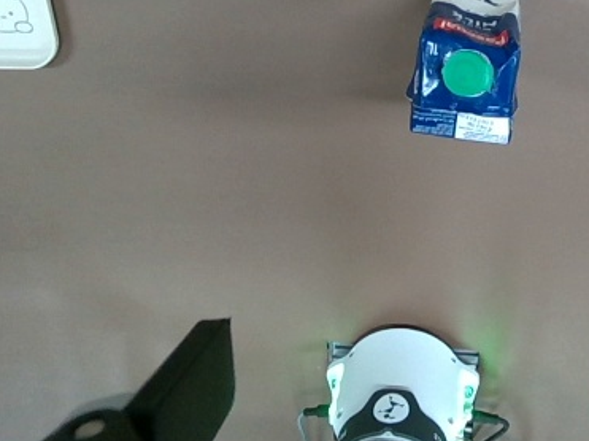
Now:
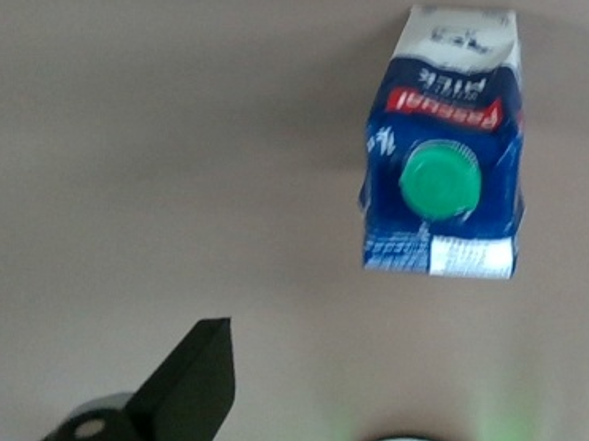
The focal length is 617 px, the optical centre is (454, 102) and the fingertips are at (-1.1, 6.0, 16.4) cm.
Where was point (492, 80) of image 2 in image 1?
[501, 20]
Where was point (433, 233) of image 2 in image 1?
[458, 111]
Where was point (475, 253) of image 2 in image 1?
[485, 126]
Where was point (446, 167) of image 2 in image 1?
[472, 65]
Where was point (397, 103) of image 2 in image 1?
[441, 25]
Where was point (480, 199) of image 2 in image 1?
[492, 87]
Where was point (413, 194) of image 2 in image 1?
[450, 80]
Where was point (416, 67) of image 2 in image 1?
[450, 9]
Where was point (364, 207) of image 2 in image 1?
[413, 92]
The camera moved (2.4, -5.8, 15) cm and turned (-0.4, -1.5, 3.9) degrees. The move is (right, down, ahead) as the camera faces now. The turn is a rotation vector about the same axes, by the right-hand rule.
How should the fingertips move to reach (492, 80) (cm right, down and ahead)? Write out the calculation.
Match in image 1: (501, 20)
Lens distortion: small
Corrected for the turn = (501, 20) rotated by (0.4, 1.5, -3.9) degrees = (511, 12)
Parallax in y = 12 - 80 = -68 px
Pixels from centre = 12 - 102 = -90 px
Depth = (focal length * move down - pixels from centre * move ahead) / parallax = (617 * (-5.8) - (-90) * 15) / (-68) = (-3578.6 - (-1350)) / (-68) = -2228.6 / (-68) = 32.8 cm
Right of the camera = (x - centre x) * depth / focal length = (492 - 454) * 32.8 / 617 = 2.0 cm
Down from the camera = (y - centre y) * depth / focal length = (80 - 102) * 32.8 / 617 = -1.2 cm
Offset = (right, down, depth) - fingertips = (2.0, -1.2, 32.8) - (-1.1, 6.0, 16.4) = (3.1, -7.2, 16.4) cm
Between the fingers? no
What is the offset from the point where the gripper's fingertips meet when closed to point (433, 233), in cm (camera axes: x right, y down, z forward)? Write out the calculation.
Match in image 1: (458, 111)
Lens distortion: small
Corrected for the turn = (458, 111) rotated by (0.4, 1.5, -3.9) degrees = (475, 106)
Parallax in y = 106 - 233 = -127 px
Pixels from centre = 106 - 102 = 4 px
Depth = (focal length * move down - pixels from centre * move ahead) / parallax = (617 * (-5.8) - 4 * 15) / (-127) = (-3578.6 - 60) / (-127) = -3638.6 / (-127) = 28.7 cm
Right of the camera = (x - centre x) * depth / focal length = (433 - 454) * 28.7 / 617 = -1.0 cm
Down from the camera = (y - centre y) * depth / focal length = (233 - 102) * 28.7 / 617 = 6.1 cm
Offset = (right, down, depth) - fingertips = (-1.0, 6.1, 28.7) - (-1.1, 6.0, 16.4) = (0.1, 0.1, 12.3) cm
Between the fingers? no
